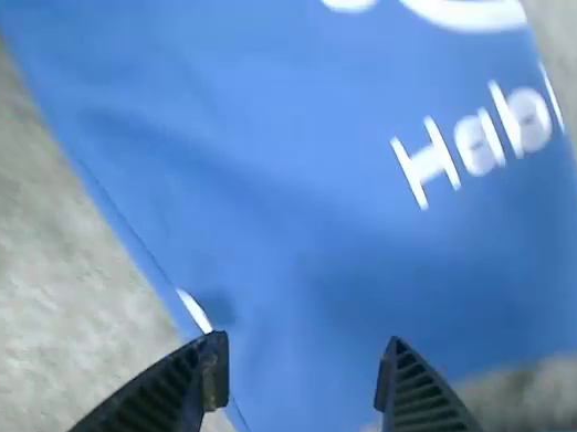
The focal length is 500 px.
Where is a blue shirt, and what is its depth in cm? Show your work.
Pixel: (321, 166)
Edges: (120, 239), (545, 72)
Span in pixels = √((545 - 120)² + (239 - 72)²) = 457 px
Physical span ≈ 16.0 cm
Depth = focal length × physical span / span in pixels = 500 × 16.0 / 457 = 17.5 cm
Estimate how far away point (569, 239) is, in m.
0.190
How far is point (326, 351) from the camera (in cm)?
20.1
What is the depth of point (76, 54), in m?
0.163
